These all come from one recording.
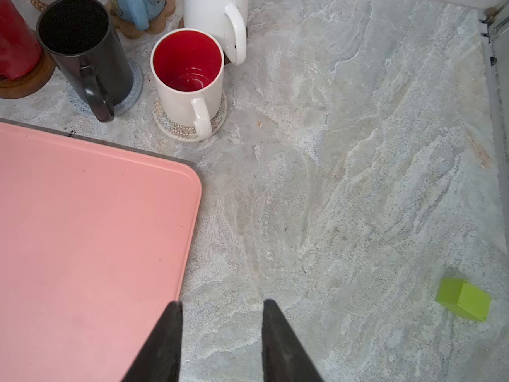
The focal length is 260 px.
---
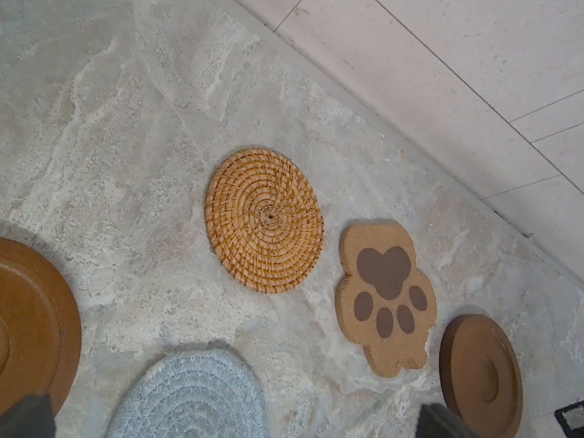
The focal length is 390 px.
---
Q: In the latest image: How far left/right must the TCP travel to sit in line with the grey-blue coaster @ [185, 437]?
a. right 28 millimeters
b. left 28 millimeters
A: b. left 28 millimeters
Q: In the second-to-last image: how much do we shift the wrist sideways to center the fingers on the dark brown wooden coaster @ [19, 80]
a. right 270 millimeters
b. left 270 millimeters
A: b. left 270 millimeters
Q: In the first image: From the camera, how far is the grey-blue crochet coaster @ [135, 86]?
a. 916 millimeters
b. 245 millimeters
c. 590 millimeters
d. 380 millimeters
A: d. 380 millimeters
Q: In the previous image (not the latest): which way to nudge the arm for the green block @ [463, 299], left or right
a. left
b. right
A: b. right
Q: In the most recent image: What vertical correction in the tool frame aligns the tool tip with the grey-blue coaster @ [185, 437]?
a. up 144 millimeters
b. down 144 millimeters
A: b. down 144 millimeters
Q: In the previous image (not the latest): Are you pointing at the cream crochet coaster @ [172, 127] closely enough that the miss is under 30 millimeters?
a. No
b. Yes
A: a. No
